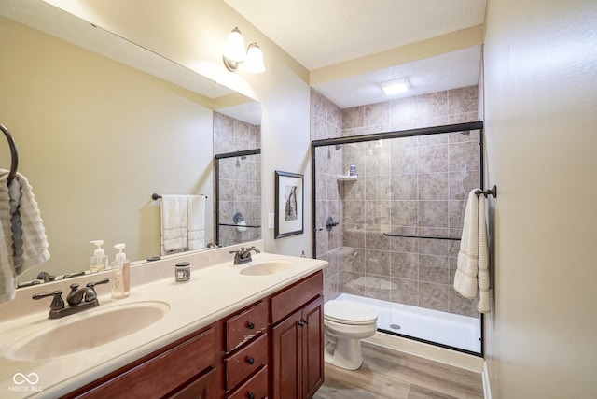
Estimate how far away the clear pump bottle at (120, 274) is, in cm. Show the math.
Endpoints: (121, 243), (120, 298)
Real size ≈ 23.7 cm
Size in the image = √((121 − 120)² + (298 − 243)²) = 55 px
Focal length ≈ 270 px
Distance = focal length × real size / size in the image = 270 × 23.7 / 55 = 116.3 cm
